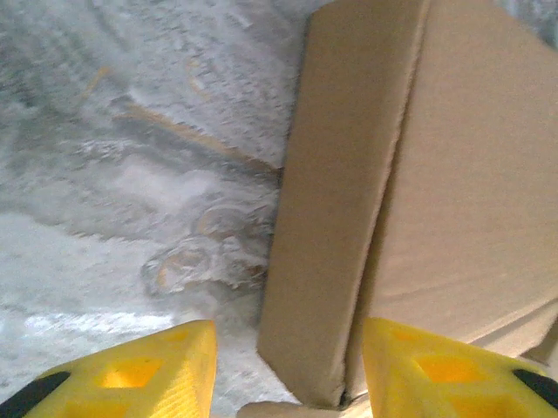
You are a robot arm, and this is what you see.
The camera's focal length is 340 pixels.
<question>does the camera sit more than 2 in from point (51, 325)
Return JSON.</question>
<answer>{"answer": true}</answer>
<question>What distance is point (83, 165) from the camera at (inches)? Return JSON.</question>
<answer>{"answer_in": 4.4}</answer>
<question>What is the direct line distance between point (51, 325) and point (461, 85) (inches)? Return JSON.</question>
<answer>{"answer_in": 6.7}</answer>
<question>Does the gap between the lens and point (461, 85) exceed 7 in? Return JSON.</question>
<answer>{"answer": false}</answer>
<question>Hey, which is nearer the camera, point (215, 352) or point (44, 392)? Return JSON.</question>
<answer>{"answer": "point (44, 392)"}</answer>
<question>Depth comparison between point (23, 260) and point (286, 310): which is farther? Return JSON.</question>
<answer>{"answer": "point (286, 310)"}</answer>
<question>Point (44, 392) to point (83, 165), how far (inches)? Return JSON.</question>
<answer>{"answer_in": 2.9}</answer>
